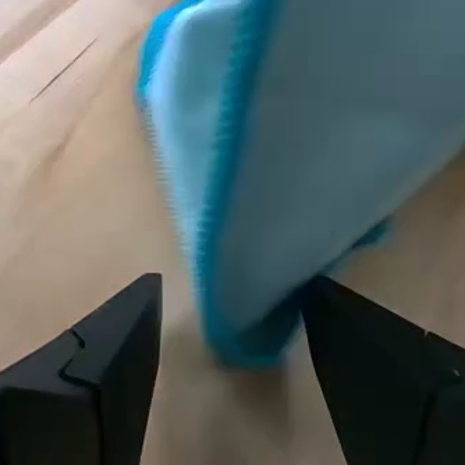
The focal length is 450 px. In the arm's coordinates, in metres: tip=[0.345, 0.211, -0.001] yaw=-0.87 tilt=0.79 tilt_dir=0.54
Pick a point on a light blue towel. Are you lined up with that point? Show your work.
Light blue towel: pixel (302, 117)
Going straight down, the gripper lands at: (240, 297)
Gap right in the image ≈ 0.001 m
Gap up in the image ≈ 0.020 m
Image right, in the arm's axes = (cos(yaw), sin(yaw)) = (cos(-0.87), sin(-0.87)) = (0.645, -0.764)
Image up, in the arm's axes = (-sin(yaw), cos(yaw)) = (0.764, 0.645)
Move = gap right × image right + gap up × image up = 0.001 × (0.645, -0.764) + 0.020 × (0.764, 0.645) = (0.016, 0.012) m
New position = tip + move = (0.345, 0.211) + (0.016, 0.012) = (0.361, 0.223) m
Distance to move = √(0.016² + 0.012²) = 0.02000 m
Lined up (within 0.02 m)? 0.02000 ≥ 0.02, so no
